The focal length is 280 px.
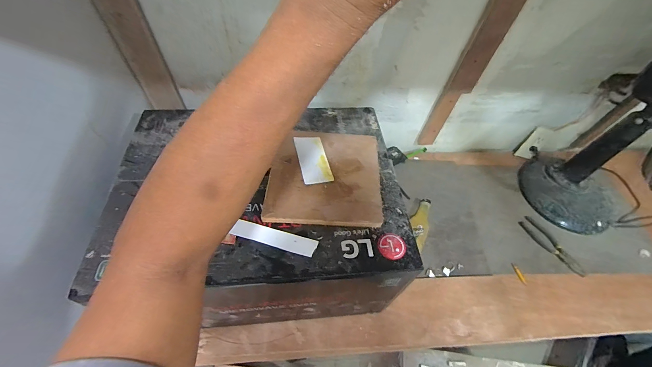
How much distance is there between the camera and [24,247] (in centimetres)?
44.6

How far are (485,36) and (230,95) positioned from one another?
0.726 metres

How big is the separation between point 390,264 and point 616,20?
818mm

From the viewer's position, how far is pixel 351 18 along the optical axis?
0.613 feet

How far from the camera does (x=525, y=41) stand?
2.444 feet

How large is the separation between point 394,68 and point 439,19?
0.154 m

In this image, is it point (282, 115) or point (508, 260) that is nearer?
point (282, 115)

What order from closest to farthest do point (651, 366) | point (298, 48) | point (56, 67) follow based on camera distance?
point (298, 48) < point (56, 67) < point (651, 366)

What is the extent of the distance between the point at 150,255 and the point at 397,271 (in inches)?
14.43

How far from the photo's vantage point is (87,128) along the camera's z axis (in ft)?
1.811

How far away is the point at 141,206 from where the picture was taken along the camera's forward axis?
234 mm

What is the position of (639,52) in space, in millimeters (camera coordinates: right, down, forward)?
(842, -351, 763)

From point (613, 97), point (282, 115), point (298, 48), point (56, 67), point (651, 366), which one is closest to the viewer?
point (298, 48)

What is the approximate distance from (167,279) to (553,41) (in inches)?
39.28

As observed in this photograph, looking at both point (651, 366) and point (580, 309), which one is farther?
point (651, 366)

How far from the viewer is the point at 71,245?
539 mm

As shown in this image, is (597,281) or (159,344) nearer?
(159,344)

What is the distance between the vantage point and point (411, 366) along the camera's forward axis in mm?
809

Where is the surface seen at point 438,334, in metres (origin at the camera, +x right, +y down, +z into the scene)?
(0.275, 0.369, 0.694)

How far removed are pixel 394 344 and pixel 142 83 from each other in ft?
2.893

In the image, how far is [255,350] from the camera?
0.652 m

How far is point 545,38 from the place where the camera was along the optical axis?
73.8 cm

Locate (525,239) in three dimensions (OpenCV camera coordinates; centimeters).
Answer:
(62.2, 17.5, 88.6)
